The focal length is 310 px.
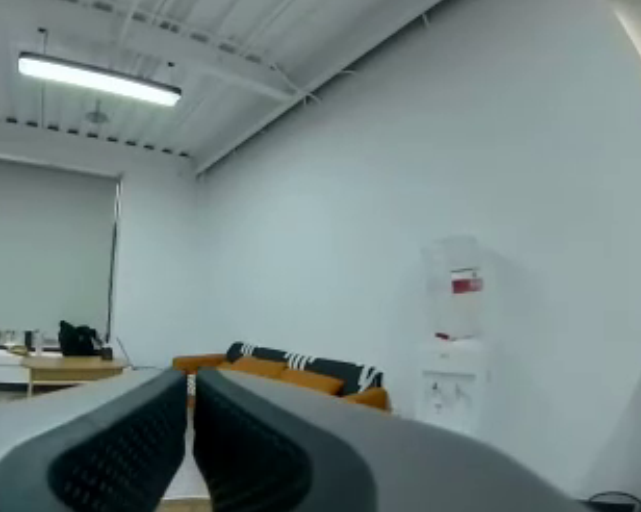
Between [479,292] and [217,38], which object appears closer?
[479,292]

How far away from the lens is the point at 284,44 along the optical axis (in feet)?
6.674

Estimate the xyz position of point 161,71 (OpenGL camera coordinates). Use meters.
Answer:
(-1.180, 1.495, -2.022)

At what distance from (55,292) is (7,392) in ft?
3.868

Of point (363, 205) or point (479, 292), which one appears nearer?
point (479, 292)

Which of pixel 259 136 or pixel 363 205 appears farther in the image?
pixel 259 136

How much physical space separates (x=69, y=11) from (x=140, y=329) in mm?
3134

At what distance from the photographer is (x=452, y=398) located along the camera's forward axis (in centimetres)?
141.0

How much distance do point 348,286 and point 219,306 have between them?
5.489ft

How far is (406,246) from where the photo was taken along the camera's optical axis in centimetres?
194.8

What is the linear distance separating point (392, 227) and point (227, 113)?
195.4 centimetres

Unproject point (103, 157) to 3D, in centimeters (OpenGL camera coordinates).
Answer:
(-241.7, 113.4, -286.3)

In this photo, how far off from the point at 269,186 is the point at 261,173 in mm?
194

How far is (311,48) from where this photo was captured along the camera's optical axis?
2127 mm

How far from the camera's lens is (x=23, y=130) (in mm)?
2171

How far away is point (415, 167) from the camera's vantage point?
6.311 feet

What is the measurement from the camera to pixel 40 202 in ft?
8.012

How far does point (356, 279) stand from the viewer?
2.180 metres

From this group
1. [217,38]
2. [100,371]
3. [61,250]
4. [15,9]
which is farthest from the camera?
[61,250]

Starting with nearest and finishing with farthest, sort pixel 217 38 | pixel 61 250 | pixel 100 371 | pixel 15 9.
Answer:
pixel 15 9 → pixel 217 38 → pixel 100 371 → pixel 61 250

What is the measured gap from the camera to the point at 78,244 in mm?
2742

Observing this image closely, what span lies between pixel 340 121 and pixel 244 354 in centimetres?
212.9

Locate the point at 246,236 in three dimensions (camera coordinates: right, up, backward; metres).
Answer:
(-0.707, 0.189, -3.032)
